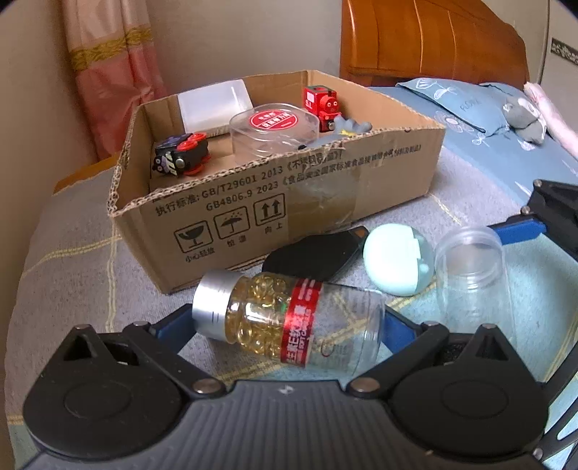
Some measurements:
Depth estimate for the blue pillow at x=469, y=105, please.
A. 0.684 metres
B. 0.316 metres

A.

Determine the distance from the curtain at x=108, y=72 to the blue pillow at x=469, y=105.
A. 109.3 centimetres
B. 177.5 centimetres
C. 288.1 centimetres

A.

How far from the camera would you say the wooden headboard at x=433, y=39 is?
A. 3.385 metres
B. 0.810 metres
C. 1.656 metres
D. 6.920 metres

B.

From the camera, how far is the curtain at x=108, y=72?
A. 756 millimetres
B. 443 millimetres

B.

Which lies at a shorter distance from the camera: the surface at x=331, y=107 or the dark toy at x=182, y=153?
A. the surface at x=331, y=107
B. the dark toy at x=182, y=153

B.

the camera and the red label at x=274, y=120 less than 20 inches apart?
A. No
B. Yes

B.

